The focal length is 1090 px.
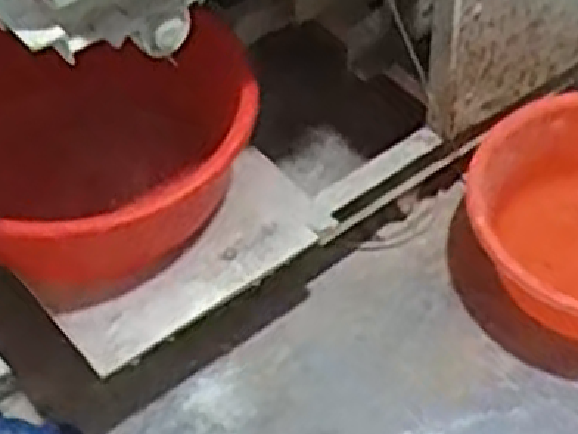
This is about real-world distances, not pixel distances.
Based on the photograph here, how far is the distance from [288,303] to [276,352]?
75 mm

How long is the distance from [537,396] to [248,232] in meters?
0.446

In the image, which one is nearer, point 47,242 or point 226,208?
point 47,242

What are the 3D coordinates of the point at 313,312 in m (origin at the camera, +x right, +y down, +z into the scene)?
(0.034, 0.133, 1.520)

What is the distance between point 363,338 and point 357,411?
0.359 ft

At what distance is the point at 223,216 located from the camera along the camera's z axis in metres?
1.401

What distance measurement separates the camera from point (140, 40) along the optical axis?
1.126 meters

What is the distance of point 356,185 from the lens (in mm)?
1491

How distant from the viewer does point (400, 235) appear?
1589 millimetres

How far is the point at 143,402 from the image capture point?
141.9cm

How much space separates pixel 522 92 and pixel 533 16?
0.438 feet

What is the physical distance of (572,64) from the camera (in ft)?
5.224

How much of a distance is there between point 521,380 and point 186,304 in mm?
468

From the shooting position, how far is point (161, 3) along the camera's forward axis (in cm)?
111.0

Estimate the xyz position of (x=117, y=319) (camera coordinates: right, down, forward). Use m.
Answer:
(-0.204, 0.123, 1.320)

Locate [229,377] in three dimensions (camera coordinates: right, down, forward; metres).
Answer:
(-0.079, 0.214, 1.463)

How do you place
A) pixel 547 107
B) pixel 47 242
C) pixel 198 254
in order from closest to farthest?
pixel 47 242
pixel 198 254
pixel 547 107

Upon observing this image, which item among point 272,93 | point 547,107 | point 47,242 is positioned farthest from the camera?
point 272,93

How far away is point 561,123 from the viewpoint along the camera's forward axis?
153.2 centimetres

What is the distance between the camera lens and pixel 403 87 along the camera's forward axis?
1710 millimetres

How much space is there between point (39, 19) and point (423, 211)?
28.24 inches

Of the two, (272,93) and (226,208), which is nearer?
(226,208)
